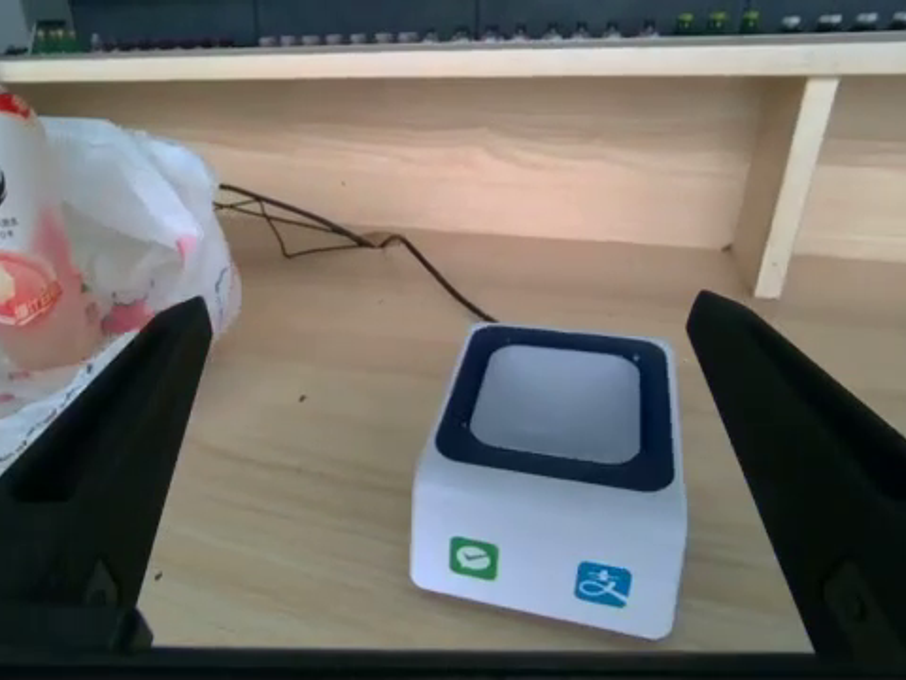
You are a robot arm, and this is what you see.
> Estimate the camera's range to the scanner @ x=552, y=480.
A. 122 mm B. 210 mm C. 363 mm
B
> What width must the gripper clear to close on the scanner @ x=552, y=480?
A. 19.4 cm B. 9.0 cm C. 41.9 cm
B
